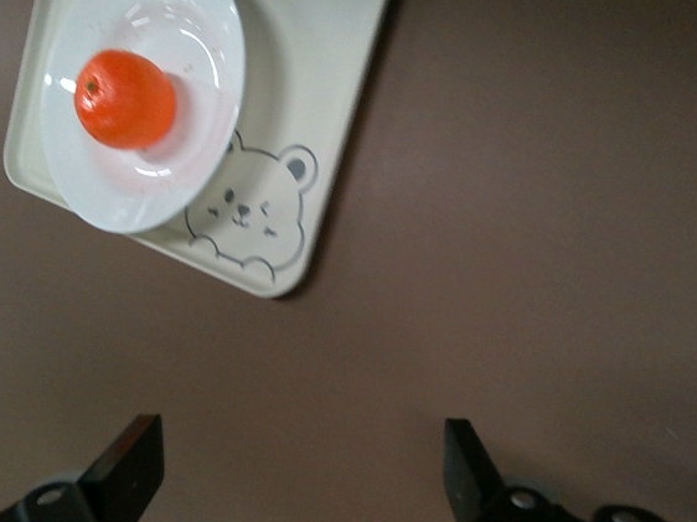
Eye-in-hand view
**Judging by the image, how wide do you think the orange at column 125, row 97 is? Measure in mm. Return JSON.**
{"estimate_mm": 73}

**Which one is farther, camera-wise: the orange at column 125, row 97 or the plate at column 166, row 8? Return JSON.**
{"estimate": "plate"}

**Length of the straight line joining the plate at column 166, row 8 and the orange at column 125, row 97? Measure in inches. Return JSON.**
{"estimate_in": 4.4}

